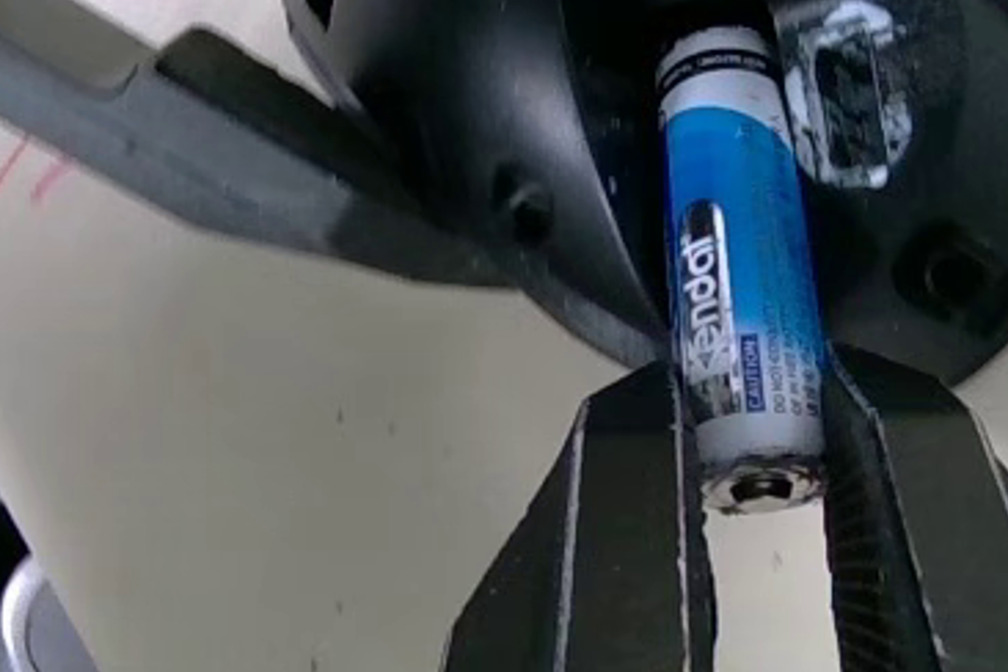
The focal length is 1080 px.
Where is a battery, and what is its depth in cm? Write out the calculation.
Location: (739, 290)
Edge pixels: (700, 30), (777, 509)
Size in the image = sqrt((777 - 700)^2 + (509 - 30)^2) = 485 px
True size ≈ 4.7 cm
Distance from the camera = focal length * true size / size in the image = 1080 * 4.7 / 485 = 10.5 cm
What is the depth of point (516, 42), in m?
0.109
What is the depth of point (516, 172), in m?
0.111
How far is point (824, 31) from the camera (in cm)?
10.3
